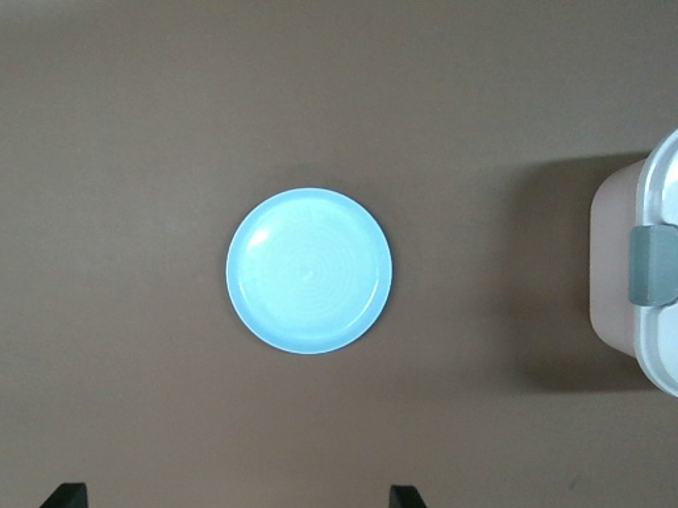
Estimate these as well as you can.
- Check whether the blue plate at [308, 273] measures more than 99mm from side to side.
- Yes.
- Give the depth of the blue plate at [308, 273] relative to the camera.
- 0.585m.
